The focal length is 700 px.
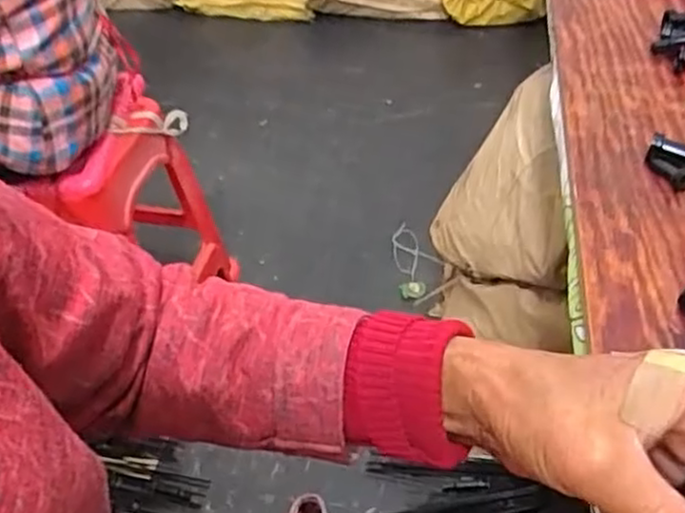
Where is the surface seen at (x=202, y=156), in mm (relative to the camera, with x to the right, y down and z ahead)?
(-416, -298, 2074)

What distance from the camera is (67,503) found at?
23.4 cm

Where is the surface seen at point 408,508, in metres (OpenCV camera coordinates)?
(0.115, 0.440, 1.214)

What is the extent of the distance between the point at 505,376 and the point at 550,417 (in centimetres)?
3.2

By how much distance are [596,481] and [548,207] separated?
2.560 feet

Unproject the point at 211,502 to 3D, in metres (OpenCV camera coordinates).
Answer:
(-0.234, 0.441, 1.251)

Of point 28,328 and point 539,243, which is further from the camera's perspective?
point 539,243

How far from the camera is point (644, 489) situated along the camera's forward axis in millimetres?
243

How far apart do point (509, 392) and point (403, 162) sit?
1792 millimetres

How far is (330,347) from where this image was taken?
32.5 centimetres

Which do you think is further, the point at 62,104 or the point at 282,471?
the point at 282,471

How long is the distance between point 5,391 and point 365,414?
156mm

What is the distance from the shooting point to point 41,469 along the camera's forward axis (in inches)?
8.73

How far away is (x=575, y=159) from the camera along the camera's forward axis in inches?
25.86

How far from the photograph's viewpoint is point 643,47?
2.583ft

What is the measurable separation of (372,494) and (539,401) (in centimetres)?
105.2

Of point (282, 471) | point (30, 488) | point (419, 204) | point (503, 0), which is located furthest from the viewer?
point (503, 0)

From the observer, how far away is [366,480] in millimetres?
1266

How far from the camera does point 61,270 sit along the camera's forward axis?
29.6 centimetres

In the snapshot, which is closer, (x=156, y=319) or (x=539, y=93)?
(x=156, y=319)

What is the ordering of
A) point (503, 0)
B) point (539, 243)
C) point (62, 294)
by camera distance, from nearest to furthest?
point (62, 294) < point (539, 243) < point (503, 0)

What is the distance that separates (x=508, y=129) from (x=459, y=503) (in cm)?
61.7

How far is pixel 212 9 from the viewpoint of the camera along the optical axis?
2.777 meters
